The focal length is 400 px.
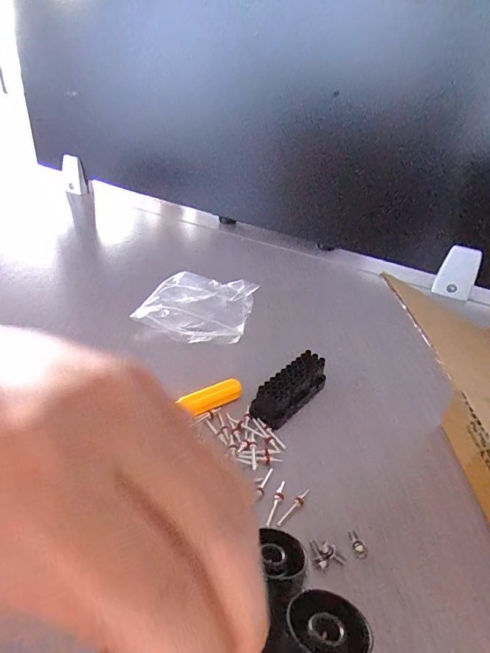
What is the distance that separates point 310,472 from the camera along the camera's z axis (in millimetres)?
268

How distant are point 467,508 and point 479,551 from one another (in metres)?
0.03

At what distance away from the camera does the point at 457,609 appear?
0.685ft

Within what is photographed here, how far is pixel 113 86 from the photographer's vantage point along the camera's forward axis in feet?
1.96

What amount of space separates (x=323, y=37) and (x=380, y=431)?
508 millimetres

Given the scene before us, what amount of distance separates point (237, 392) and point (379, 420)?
0.374 feet

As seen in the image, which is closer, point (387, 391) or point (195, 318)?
point (387, 391)

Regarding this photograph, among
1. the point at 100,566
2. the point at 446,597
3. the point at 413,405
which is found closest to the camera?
the point at 100,566

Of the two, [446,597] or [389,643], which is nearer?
[389,643]

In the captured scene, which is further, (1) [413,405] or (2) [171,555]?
(1) [413,405]

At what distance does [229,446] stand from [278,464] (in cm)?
3.5

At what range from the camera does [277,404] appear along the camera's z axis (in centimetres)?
29.5

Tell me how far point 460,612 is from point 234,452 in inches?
5.90

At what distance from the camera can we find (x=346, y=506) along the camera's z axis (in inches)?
9.88

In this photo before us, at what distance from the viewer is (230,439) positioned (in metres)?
0.28

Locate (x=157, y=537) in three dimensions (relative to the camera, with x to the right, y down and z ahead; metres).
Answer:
(-0.019, 0.046, 0.086)

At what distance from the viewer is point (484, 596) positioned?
0.21 m

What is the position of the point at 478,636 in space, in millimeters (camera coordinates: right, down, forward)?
(117, 155, 200)

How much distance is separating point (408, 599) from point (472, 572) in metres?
0.04

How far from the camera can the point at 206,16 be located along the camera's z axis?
1.658ft

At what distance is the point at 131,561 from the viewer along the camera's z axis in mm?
83

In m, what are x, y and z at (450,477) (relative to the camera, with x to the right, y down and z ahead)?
(0.140, 0.103, 0.272)

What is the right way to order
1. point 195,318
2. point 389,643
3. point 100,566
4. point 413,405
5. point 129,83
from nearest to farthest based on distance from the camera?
point 100,566 < point 389,643 < point 413,405 < point 195,318 < point 129,83
